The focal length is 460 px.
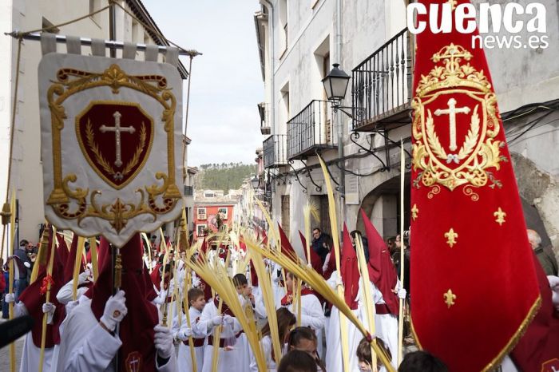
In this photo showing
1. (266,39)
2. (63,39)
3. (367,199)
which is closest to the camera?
(63,39)

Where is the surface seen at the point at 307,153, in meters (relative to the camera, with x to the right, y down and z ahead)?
(0.72, -0.82, 11.74)

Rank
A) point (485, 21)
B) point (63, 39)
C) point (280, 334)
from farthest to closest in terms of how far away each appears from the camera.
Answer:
point (485, 21) > point (280, 334) > point (63, 39)

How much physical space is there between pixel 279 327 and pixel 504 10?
4.20 meters

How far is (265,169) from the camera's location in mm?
18281

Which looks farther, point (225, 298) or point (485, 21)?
point (485, 21)

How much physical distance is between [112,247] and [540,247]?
3567 millimetres

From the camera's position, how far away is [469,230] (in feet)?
6.61

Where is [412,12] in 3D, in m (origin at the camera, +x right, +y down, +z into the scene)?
(1.25, -1.63, 4.34)

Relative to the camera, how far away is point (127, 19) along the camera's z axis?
1950 cm

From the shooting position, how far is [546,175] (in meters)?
4.45

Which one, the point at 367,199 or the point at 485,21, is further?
the point at 367,199

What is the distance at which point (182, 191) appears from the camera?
2.80 meters

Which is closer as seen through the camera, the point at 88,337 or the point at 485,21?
the point at 88,337

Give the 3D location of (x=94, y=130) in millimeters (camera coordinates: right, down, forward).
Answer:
(-1047, -314, 2617)

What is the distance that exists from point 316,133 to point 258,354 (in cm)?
886

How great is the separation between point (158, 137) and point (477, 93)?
5.66 feet

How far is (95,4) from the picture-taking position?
1712cm

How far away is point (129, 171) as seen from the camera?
8.75 feet

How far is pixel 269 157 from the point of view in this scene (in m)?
16.5

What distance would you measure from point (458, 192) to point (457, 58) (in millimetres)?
599

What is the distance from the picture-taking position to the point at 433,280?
2.09 m

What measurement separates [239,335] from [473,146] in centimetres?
366
